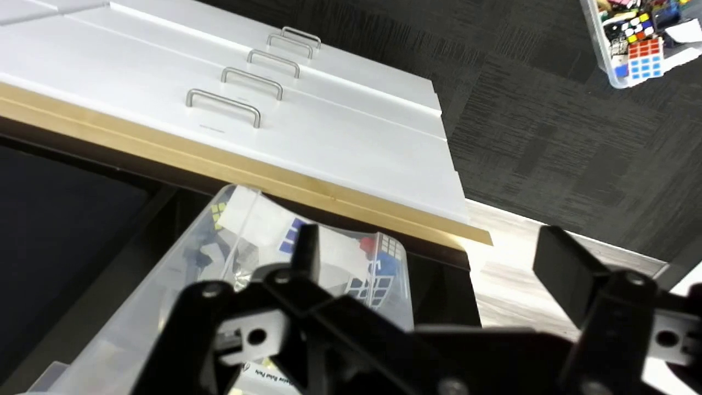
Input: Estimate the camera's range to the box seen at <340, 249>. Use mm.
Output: Somewhere near 455 millimeters.
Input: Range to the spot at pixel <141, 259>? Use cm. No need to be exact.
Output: About 43 centimeters from the camera.
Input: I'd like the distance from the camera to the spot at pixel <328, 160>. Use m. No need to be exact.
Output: Maybe 0.60 meters.
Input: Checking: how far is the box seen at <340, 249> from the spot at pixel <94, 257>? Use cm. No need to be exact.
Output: roughly 24 centimeters
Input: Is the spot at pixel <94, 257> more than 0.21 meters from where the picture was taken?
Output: Yes
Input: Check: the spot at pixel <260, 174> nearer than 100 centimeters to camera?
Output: Yes
